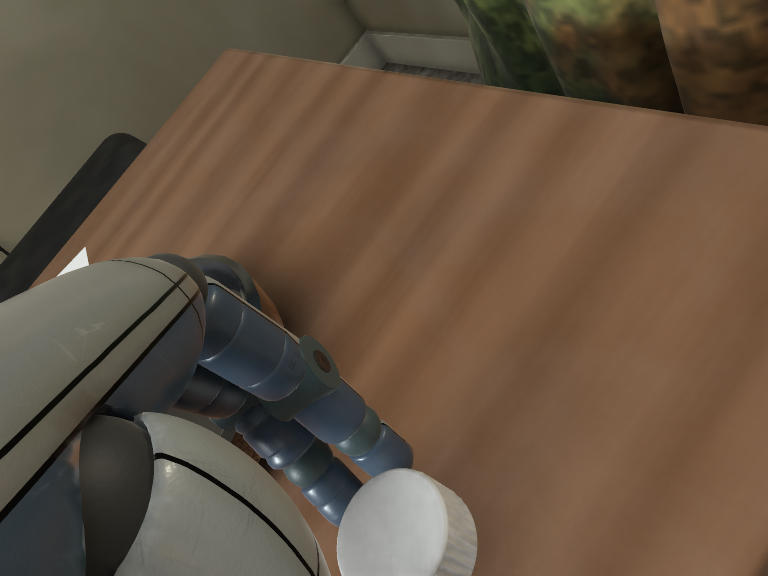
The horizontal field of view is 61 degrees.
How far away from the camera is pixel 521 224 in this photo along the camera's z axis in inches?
10.23

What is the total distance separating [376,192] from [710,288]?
17.2cm

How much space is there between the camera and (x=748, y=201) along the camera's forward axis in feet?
0.683

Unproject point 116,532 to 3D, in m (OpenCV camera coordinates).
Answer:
(-0.030, 0.028, 0.074)

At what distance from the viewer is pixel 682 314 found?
0.201m

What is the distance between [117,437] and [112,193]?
1.693 feet

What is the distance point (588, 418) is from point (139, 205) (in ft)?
1.322

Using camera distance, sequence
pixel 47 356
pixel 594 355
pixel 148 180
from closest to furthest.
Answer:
pixel 47 356, pixel 594 355, pixel 148 180

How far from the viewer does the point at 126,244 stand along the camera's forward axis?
0.474 m

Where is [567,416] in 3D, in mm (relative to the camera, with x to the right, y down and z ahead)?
(58, 41, 206)

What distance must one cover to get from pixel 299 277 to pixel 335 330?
0.161 ft

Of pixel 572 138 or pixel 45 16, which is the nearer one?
pixel 572 138

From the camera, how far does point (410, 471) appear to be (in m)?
0.169

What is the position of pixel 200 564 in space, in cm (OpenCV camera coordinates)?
(-2.2, 3.3, 7.7)

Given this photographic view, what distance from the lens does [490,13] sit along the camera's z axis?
0.422 metres

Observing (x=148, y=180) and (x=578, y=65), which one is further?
(x=148, y=180)

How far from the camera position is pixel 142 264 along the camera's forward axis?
115 mm

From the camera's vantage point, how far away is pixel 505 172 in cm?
28.1

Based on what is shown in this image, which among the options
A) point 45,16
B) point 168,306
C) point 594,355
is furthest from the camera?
point 45,16

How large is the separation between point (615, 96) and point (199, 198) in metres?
0.273

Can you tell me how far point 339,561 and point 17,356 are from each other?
11.4cm

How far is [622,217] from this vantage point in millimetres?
233

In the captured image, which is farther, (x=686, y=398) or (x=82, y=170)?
(x=82, y=170)
